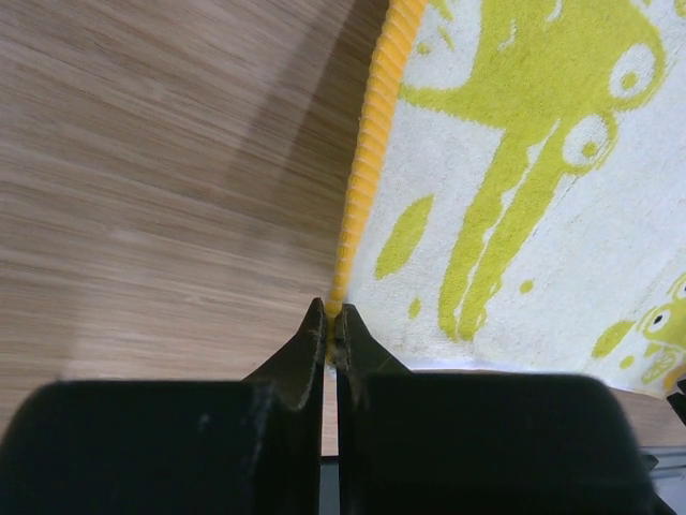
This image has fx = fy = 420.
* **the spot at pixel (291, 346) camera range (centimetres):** 10
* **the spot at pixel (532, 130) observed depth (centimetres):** 19
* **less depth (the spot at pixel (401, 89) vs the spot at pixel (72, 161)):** spot at pixel (72, 161)
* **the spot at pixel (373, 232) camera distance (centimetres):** 19
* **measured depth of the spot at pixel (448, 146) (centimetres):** 18
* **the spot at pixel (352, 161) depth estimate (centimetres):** 17
